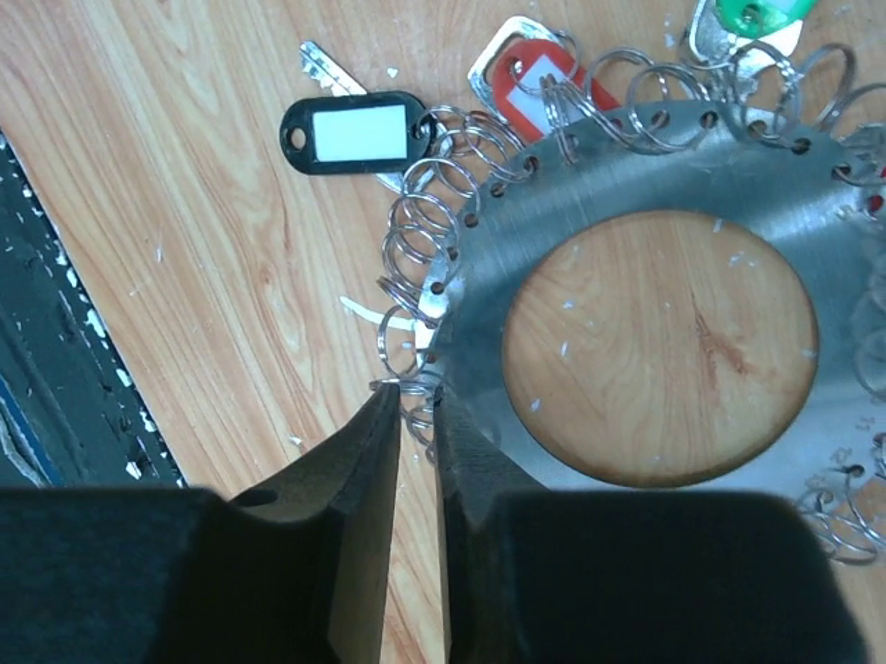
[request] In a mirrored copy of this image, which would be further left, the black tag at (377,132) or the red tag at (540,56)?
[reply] The red tag.
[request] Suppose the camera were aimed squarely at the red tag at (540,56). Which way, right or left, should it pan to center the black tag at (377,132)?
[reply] Left.
